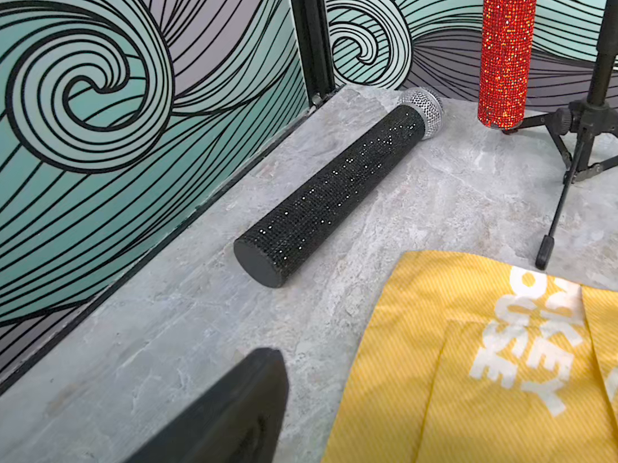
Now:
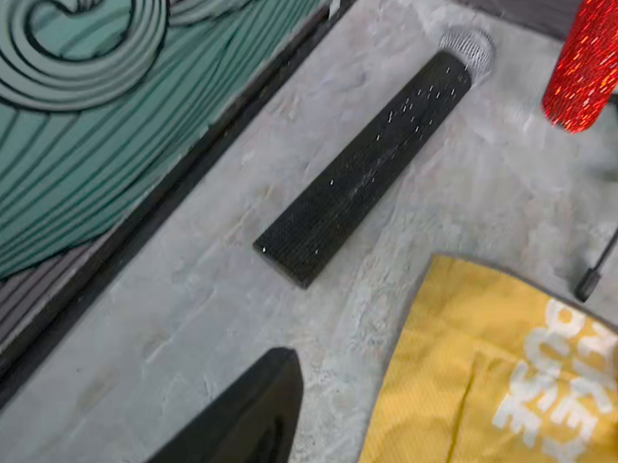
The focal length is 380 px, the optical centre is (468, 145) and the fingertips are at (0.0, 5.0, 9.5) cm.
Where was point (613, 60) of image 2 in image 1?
[516, 63]
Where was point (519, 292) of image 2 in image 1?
[482, 265]
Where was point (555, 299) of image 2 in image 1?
[516, 267]
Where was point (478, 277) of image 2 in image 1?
[444, 258]
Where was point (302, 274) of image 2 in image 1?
[281, 264]
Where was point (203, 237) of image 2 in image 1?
[186, 264]
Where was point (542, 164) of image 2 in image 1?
[495, 182]
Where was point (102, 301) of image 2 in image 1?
[85, 324]
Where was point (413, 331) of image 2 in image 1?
[384, 306]
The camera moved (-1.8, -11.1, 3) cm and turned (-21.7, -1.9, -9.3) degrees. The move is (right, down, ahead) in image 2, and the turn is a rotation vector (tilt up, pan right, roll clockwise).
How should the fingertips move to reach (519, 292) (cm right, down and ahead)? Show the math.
Match in image 1: (482, 265)
Lens distortion: small
Without the rotation = (482, 265) rotated by (21.7, 1.9, 9.3) degrees = (487, 120)
Shift in y = 120 - 292 = -172 px
Pixels from centre = 120 - 145 = -25 px
Depth = (focal length * move down - pixels from centre * move ahead) / shift = (380 * (-11.1) - (-25) * 3) / (-172) = (-4218 - (-75)) / (-172) = -4143 / (-172) = 24.1 cm
Right of the camera ~ 3.2 cm
Down from the camera ~ 8.7 cm
Offset = (right, down, depth) - fingertips = (3.2, 8.7, 24.1) - (0.0, 5.0, 9.5) = (3.2, 3.7, 14.6) cm
If I closed now, would that point be between the fingertips? no
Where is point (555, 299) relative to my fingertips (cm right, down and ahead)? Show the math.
Match in image 1: (516, 267)
Lens distortion: small
Without the rotation = (516, 267) rotated by (21.7, 1.9, 9.3) degrees = (518, 127)
Shift in y = 127 - 299 = -172 px
Pixels from centre = 127 - 145 = -18 px
Depth = (focal length * move down - pixels from centre * move ahead) / shift = (380 * (-11.1) - (-18) * 3) / (-172) = (-4218 - (-54)) / (-172) = -4164 / (-172) = 24.2 cm
Right of the camera ~ 5.5 cm
Down from the camera ~ 9.2 cm
Offset = (right, down, depth) - fingertips = (5.5, 9.2, 24.2) - (0.0, 5.0, 9.5) = (5.5, 4.2, 14.7) cm
If I closed now, would that point be between the fingertips? no
